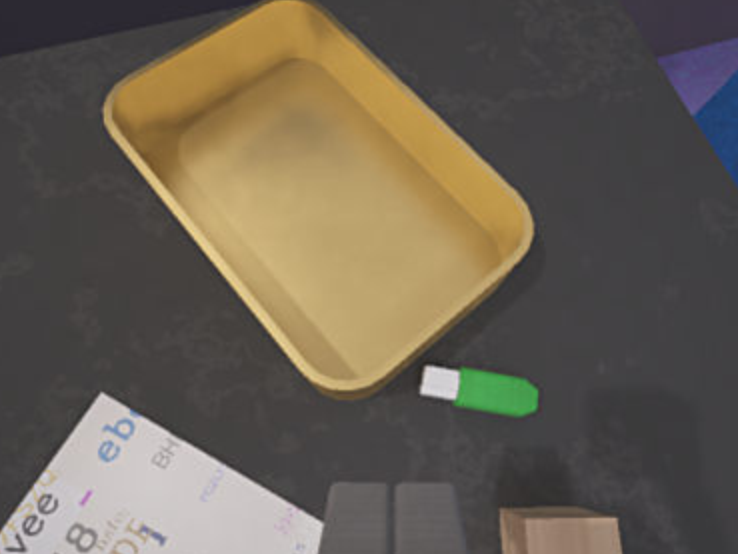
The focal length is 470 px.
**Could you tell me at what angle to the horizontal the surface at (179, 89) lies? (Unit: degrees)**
90°

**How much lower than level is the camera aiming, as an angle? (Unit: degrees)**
70°

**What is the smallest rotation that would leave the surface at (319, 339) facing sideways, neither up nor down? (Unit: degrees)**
90°

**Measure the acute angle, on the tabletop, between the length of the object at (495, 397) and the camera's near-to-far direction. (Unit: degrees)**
81°

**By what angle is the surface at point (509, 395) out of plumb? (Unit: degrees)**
89°

